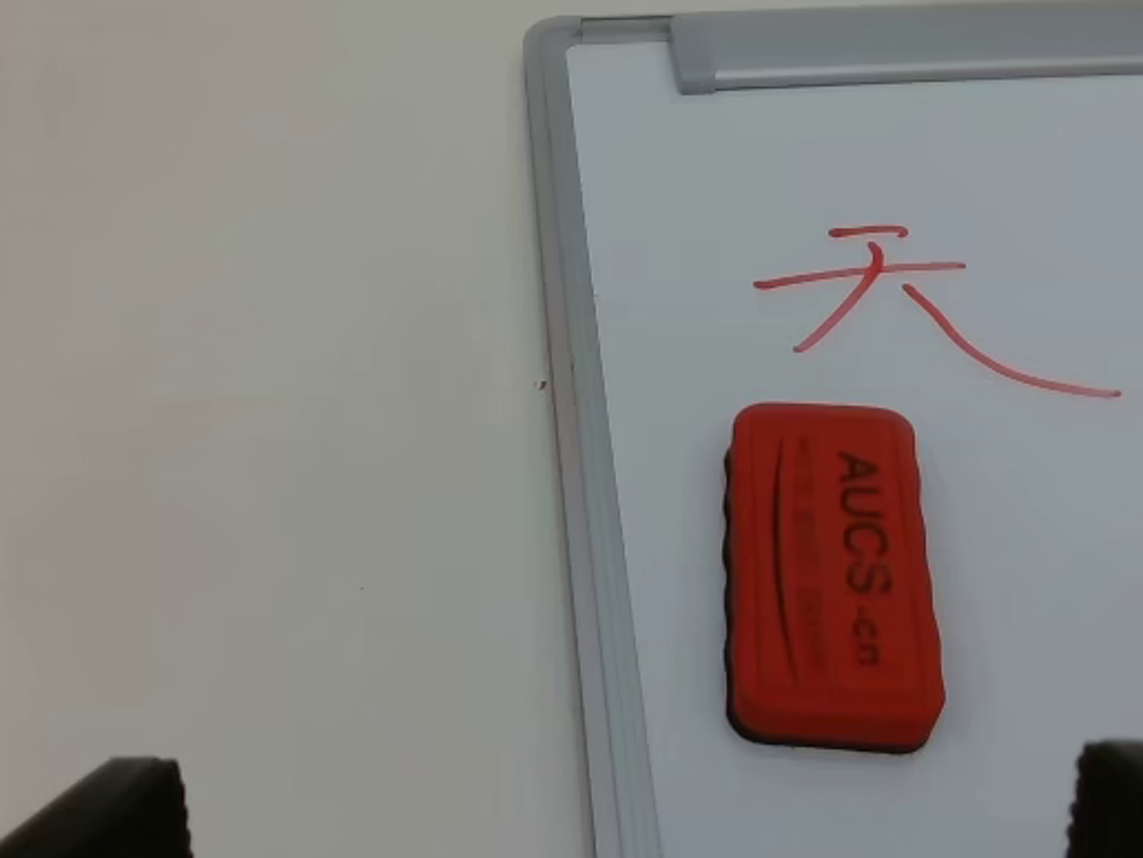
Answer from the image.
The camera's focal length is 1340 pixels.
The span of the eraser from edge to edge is 5.9 cm.
